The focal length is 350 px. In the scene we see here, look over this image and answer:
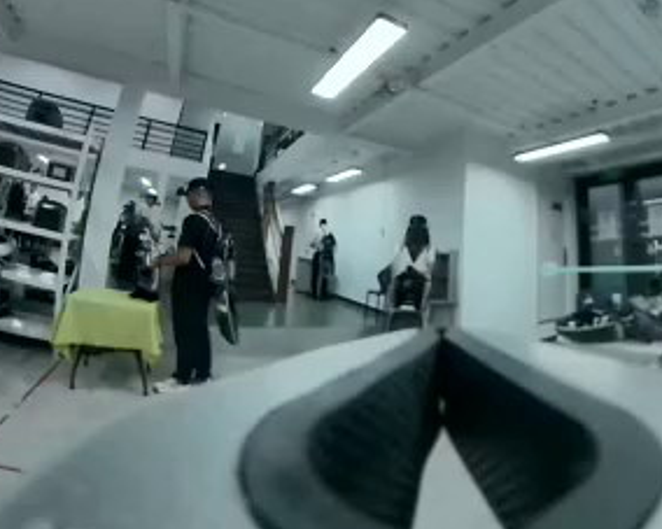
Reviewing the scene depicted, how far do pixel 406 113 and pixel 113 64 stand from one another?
3.38 metres

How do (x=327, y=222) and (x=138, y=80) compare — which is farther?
(x=327, y=222)

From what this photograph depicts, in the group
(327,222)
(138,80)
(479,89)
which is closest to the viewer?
(479,89)

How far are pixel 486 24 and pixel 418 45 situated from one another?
64.9cm

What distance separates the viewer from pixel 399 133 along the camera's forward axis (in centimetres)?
448.8

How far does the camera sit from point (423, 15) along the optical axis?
80.05 inches

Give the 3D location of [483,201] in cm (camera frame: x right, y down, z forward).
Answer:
(190.0, -73.6, 408.7)

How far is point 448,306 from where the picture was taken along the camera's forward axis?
4.15 m

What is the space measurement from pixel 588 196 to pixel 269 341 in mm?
5192

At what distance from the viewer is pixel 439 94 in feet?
10.56

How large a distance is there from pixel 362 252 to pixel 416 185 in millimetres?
1589

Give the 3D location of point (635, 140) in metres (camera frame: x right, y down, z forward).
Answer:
(3.810, -1.367, 3.173)

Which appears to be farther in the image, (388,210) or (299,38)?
(388,210)

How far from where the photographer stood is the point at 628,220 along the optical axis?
4109 mm

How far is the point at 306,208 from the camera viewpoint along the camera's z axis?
6077 millimetres

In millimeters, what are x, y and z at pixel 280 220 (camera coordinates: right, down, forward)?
(-869, -737, 6165)

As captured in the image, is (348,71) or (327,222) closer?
(348,71)

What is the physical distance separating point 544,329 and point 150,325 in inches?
190.07

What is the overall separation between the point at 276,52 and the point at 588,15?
2.70m

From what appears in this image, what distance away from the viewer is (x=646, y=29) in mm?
1495

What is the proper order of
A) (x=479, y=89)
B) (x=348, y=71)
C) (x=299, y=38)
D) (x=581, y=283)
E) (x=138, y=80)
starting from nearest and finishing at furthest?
1. (x=348, y=71)
2. (x=299, y=38)
3. (x=479, y=89)
4. (x=138, y=80)
5. (x=581, y=283)

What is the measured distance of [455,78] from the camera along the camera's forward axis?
2.85 m

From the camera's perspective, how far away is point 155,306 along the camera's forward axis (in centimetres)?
276.8
